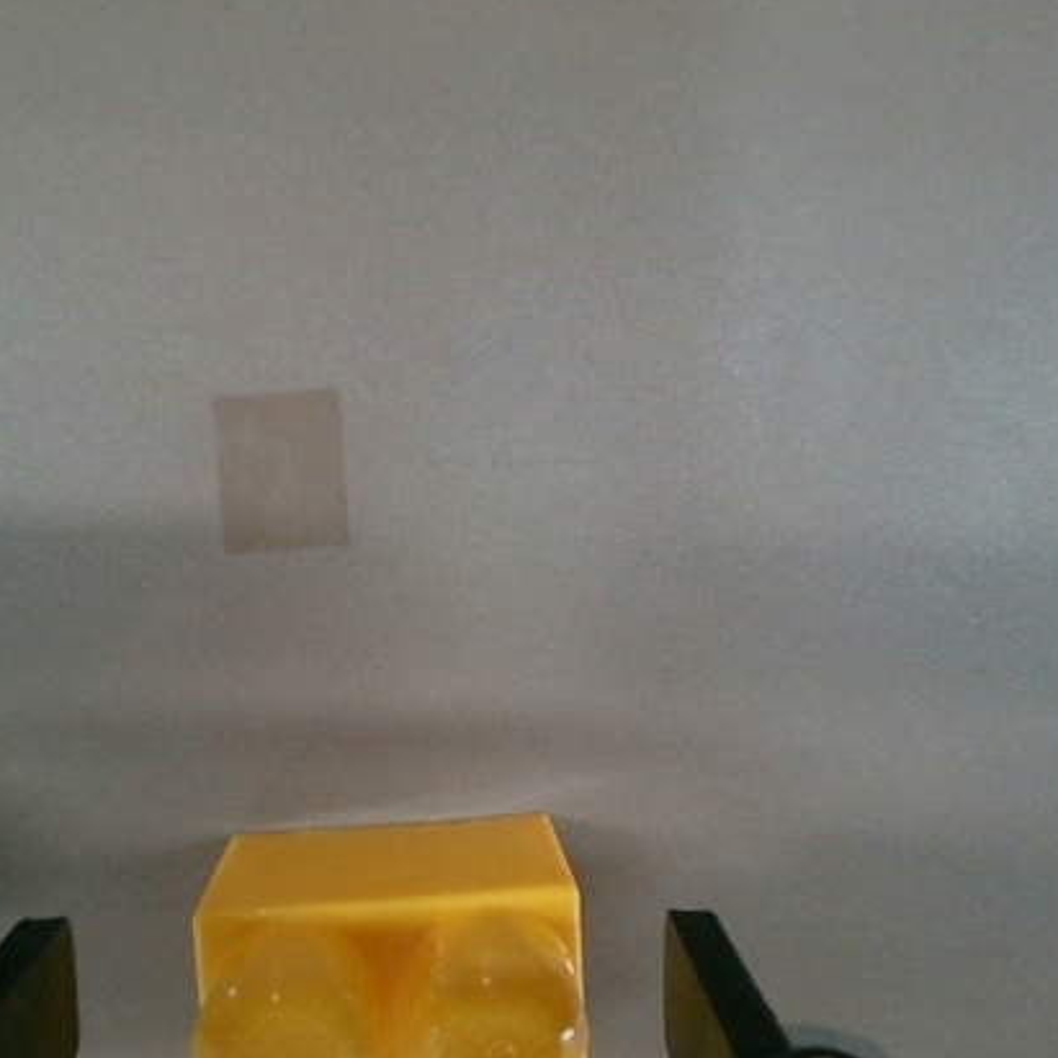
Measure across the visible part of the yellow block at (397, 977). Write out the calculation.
Real span: about 5.7 cm
Edge pixels: (199, 992), (579, 965)
Apparent span = sqrt((579 - 199)^2 + (992 - 965)^2) = 381 px
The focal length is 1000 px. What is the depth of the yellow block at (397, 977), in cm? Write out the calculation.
Depth = focal length * real span / apparent span = 1000 * 5.7 / 381 = 15.0 cm
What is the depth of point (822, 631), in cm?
19.4
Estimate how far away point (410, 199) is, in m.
0.19
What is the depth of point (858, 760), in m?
0.20
